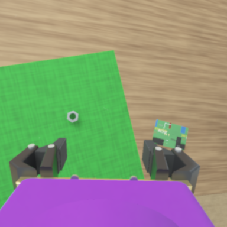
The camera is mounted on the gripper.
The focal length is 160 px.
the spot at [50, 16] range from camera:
292 mm
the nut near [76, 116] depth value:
290 mm
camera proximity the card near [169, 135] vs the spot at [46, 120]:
the spot at [46, 120]
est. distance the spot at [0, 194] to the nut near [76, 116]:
185 mm
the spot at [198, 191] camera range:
378 mm
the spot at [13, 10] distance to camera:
274 mm
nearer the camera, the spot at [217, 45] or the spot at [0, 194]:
the spot at [0, 194]
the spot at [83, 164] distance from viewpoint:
301 mm
